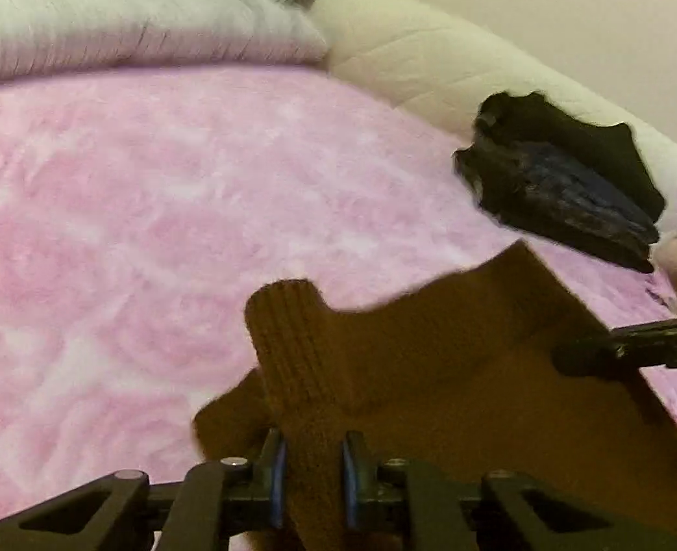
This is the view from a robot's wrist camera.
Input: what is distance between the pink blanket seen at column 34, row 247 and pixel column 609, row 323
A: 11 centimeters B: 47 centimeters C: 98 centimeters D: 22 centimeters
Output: B
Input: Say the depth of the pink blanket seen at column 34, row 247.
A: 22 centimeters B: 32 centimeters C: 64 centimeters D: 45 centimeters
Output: A
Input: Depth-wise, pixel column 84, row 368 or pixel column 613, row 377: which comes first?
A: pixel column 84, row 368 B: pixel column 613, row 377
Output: A
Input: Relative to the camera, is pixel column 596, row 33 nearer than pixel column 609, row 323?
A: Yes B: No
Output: B
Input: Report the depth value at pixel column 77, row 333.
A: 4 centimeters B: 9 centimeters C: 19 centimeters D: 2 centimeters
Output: C
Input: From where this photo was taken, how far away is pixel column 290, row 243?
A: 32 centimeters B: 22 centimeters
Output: A
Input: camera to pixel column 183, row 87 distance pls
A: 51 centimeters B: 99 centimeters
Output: A
